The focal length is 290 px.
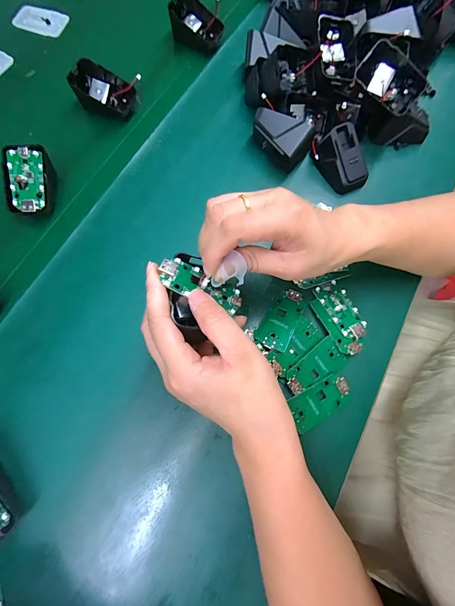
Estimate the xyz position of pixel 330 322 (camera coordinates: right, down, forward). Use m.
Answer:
(0.101, 0.019, 0.285)

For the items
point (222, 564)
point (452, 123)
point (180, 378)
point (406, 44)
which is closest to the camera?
point (180, 378)

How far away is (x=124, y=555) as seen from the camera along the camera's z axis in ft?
0.76

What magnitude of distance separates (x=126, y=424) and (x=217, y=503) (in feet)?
0.34

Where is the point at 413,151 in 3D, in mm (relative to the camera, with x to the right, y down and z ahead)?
(229, -186, 359)

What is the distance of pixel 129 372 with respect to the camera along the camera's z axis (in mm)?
272

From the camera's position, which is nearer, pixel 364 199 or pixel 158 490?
pixel 158 490

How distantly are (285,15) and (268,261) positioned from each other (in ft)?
1.08

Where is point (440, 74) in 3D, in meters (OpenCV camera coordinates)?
(0.291, -0.313, 0.398)

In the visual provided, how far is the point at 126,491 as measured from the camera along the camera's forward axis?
24.7 centimetres

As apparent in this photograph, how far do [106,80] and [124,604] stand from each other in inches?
20.50

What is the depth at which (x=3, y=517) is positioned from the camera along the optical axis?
0.22m

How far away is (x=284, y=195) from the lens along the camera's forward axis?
0.19 m

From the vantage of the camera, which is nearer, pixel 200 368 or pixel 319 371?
pixel 200 368

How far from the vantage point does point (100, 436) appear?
0.26m

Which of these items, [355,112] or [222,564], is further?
[355,112]

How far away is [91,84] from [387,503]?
53.9 cm

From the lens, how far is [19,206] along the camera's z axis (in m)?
0.30

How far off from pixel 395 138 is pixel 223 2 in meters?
0.39

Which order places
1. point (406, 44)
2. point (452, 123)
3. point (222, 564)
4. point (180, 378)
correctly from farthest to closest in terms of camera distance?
1. point (452, 123)
2. point (406, 44)
3. point (222, 564)
4. point (180, 378)

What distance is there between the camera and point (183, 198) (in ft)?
1.07

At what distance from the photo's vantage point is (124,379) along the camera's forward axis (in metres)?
0.27

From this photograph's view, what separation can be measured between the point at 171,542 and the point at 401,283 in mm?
319
